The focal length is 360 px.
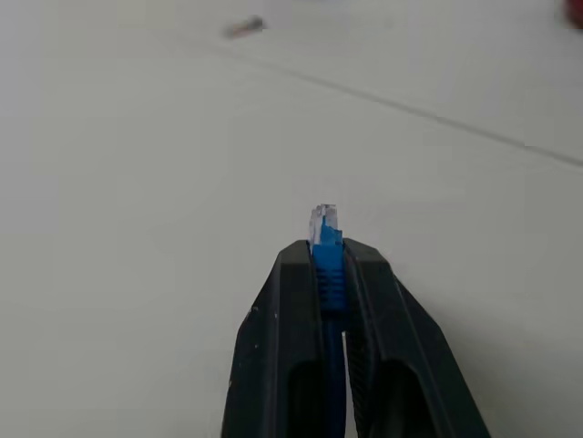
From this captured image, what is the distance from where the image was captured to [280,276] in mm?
73

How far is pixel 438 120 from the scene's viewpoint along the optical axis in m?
0.184

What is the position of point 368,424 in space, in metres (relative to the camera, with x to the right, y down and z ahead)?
(0.015, 0.038, 0.065)

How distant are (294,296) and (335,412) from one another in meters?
0.025

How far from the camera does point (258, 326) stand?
0.215 ft

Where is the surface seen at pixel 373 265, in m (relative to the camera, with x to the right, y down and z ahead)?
(0.018, 0.010, 0.075)

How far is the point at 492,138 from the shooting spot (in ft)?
0.571

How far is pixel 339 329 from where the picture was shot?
3.02 inches

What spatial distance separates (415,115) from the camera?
0.618 ft

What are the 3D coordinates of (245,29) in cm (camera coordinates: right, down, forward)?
(-3.0, -13.7, 25.8)

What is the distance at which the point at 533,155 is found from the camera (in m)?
0.166

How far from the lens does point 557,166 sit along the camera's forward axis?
16.1cm

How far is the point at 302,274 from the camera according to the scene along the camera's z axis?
0.073 metres
